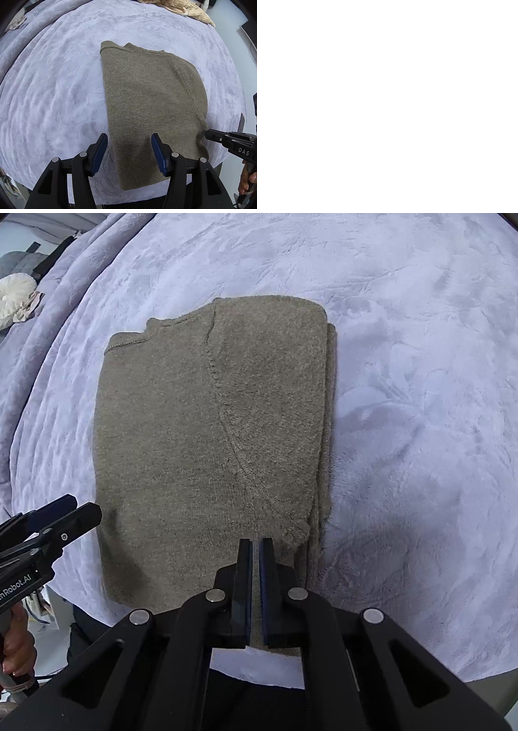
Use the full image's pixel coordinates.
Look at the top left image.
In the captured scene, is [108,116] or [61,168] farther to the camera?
[108,116]

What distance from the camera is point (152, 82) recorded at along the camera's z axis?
167mm

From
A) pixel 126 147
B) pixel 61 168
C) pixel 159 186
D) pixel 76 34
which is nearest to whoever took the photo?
pixel 61 168

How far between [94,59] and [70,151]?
0.674ft

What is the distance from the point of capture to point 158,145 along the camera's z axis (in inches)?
3.73

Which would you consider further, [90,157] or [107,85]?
[107,85]

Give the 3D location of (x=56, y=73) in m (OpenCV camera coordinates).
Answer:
(-0.177, -0.086, 0.182)

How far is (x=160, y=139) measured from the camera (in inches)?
4.18

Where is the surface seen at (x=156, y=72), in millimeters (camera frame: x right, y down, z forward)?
(52, -70, 175)

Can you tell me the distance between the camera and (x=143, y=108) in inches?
6.08

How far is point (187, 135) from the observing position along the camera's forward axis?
16.0 cm

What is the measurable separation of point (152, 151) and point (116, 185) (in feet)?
0.361

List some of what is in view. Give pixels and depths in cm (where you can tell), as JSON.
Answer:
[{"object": "brown knitted sweater", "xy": [149, 102], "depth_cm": 15.7}, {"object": "lavender plush blanket", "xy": [53, 90], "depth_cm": 17.7}, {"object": "cream ribbed garment", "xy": [188, 7]}]

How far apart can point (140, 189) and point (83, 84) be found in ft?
0.864

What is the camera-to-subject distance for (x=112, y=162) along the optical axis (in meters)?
0.167

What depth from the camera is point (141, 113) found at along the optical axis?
152 millimetres

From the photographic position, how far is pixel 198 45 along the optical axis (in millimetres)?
258

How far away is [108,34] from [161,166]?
1.003 ft
